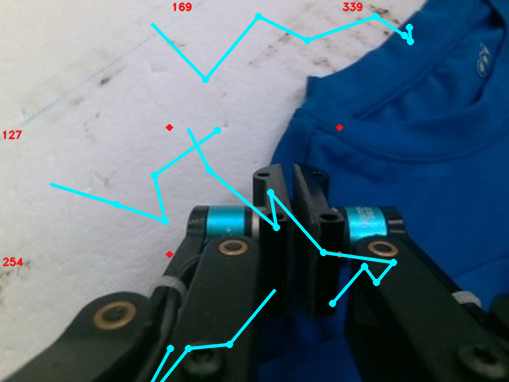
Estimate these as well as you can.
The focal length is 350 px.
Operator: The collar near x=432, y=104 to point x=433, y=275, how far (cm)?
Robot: The distance is about 9.3 cm.
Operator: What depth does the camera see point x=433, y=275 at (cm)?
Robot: 6.4 cm.
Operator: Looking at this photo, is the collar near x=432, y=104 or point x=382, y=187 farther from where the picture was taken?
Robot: The collar near x=432, y=104 sits farther back.
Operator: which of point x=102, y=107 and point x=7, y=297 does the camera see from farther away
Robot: Point x=102, y=107, by depth.
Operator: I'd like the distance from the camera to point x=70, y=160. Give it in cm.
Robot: The depth is 11.6 cm.
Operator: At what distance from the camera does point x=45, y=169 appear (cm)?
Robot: It's roughly 11.4 cm from the lens.
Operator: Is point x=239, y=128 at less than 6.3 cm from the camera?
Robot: no
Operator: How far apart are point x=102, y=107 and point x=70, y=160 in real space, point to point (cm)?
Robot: The distance is about 2.4 cm.
